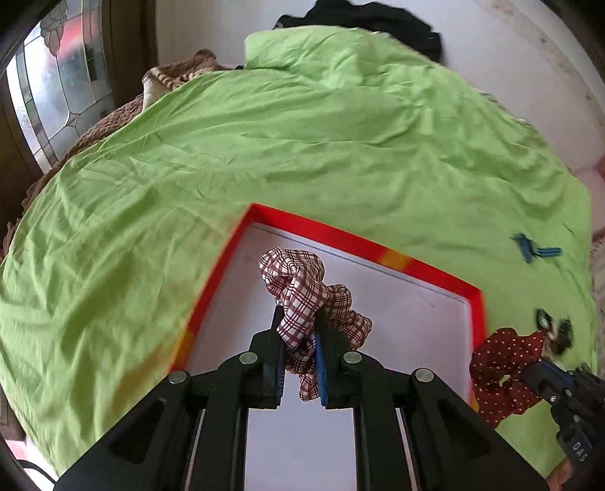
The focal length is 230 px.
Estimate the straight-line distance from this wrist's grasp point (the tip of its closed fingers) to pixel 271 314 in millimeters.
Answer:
47

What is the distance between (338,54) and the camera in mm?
321

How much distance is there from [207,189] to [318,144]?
0.552 ft

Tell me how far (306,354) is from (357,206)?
19.9cm

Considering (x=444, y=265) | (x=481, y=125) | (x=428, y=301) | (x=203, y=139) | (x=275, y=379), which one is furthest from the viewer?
(x=481, y=125)

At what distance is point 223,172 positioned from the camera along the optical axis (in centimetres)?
23.3

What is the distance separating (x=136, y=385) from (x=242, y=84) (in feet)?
1.423

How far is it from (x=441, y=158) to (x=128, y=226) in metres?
0.503

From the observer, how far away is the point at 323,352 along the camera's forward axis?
3.19 inches

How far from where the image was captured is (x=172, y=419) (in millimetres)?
45

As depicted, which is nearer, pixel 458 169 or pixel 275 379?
pixel 275 379

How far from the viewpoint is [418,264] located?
0.201 m

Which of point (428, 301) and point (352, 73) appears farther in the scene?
point (352, 73)

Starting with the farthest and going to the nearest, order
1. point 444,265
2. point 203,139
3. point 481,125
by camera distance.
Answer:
point 481,125, point 203,139, point 444,265

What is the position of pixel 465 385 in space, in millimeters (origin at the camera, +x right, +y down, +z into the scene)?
(169, 137, 164)

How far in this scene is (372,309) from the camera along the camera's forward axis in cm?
19.1

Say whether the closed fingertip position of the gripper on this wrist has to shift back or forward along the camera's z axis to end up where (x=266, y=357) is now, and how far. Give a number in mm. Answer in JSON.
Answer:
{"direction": "back", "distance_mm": 51}

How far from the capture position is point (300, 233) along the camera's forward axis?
206mm

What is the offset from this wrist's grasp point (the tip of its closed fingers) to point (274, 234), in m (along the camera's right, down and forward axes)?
(-0.023, -0.051, 0.076)

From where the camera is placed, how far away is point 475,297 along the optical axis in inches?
8.11

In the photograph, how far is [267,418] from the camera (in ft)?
0.428

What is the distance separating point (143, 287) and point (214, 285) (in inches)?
2.58

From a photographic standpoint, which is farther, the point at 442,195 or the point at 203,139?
the point at 442,195

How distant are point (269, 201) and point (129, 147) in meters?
0.228

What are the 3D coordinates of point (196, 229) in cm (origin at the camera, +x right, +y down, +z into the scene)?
(-9.4, -2.0, 19.3)

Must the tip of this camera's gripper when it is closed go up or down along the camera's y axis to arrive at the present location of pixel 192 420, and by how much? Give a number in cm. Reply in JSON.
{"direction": "down", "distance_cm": 1.9}

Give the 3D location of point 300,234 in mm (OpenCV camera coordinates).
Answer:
(0, -15, 207)
